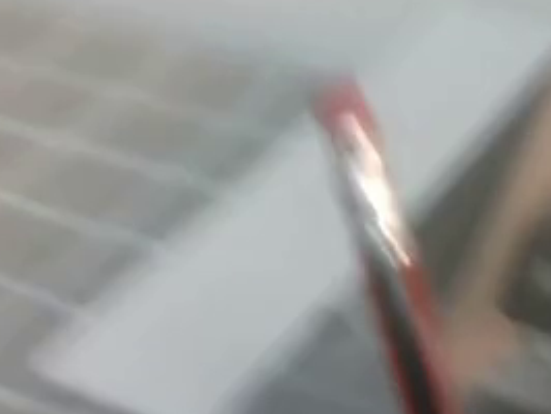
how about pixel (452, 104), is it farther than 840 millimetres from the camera No.
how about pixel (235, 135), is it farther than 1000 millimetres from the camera No.
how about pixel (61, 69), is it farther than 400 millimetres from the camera Yes.
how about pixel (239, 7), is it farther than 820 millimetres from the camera No.
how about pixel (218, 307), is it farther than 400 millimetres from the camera No.
